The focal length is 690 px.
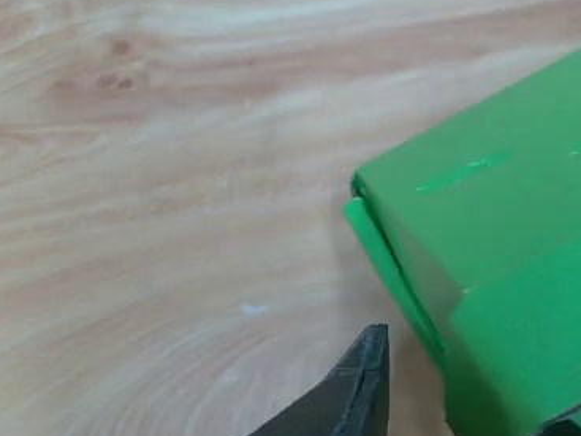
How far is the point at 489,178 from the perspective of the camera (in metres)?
0.12

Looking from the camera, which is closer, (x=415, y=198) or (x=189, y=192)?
(x=415, y=198)

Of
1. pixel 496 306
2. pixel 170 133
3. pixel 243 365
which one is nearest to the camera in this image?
pixel 496 306

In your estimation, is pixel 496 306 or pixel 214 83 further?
pixel 214 83

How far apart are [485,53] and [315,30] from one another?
4.9 cm

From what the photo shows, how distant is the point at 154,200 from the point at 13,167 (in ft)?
0.13

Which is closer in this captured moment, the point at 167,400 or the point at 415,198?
the point at 415,198

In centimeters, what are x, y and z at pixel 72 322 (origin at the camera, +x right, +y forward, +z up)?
(-5.5, 19.0, -2.7)

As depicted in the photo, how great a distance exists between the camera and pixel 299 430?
0.09 metres

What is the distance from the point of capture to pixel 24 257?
0.648ft

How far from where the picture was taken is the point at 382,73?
194mm

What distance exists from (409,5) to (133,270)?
4.17 inches

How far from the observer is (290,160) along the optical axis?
191 mm

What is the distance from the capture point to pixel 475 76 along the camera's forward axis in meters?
0.19

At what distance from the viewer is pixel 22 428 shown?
0.607 ft

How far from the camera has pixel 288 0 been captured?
205 millimetres

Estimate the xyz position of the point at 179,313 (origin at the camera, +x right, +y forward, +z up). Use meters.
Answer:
(-0.028, 0.186, -0.025)

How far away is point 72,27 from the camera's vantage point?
0.21 meters

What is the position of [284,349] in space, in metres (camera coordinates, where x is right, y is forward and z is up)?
(-0.001, 0.178, -0.034)

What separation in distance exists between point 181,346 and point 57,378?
3.2cm

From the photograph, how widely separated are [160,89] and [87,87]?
0.02 m

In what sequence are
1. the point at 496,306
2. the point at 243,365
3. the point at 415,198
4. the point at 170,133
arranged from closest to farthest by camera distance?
the point at 496,306, the point at 415,198, the point at 243,365, the point at 170,133

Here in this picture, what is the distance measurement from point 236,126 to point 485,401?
13.0 centimetres
